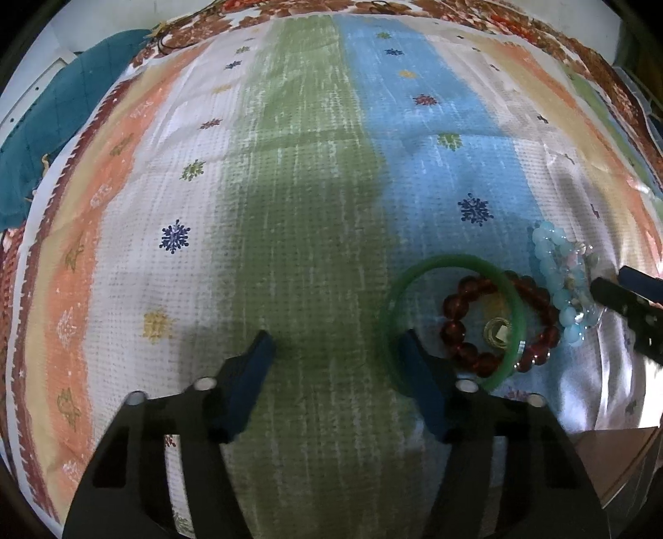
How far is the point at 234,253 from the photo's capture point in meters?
0.13

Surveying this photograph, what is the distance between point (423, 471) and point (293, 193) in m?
0.17

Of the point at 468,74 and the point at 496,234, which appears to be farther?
the point at 468,74

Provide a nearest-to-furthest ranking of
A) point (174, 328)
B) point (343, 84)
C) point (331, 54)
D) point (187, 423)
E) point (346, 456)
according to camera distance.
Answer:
point (187, 423) < point (346, 456) < point (174, 328) < point (343, 84) < point (331, 54)

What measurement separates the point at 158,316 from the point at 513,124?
12.23 inches

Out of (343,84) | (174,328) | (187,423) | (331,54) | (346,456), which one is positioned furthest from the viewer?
(331,54)

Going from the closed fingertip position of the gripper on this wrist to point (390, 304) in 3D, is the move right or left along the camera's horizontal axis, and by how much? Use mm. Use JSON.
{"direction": "right", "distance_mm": 27}

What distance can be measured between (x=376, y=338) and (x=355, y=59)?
27.3 centimetres

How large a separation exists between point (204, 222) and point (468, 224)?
159 mm

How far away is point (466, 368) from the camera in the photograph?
0.11 m

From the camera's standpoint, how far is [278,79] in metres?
0.19

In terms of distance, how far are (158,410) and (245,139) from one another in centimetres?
18.0

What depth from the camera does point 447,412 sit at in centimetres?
6.5

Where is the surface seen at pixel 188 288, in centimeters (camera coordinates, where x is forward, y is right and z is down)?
(12.3, -8.1, 0.8)

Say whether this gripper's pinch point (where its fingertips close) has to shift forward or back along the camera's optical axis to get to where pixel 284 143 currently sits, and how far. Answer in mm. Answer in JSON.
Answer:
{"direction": "forward", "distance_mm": 30}

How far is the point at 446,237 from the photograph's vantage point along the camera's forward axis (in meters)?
0.13

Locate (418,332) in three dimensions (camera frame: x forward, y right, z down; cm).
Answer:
(11.6, 4.0, 2.8)

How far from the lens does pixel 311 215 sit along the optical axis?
139 mm

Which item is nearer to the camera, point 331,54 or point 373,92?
point 373,92

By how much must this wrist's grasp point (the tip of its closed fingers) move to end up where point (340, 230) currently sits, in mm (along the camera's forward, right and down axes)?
(5, 3, -58)

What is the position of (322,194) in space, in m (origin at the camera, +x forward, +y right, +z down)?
(0.144, -0.008, -0.046)

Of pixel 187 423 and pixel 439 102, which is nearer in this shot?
pixel 187 423

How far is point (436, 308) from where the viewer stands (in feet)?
0.39

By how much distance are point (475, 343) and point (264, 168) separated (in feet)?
0.53

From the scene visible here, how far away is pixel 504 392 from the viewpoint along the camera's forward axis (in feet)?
0.33

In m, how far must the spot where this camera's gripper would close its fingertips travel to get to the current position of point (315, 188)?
0.09

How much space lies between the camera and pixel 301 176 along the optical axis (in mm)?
149
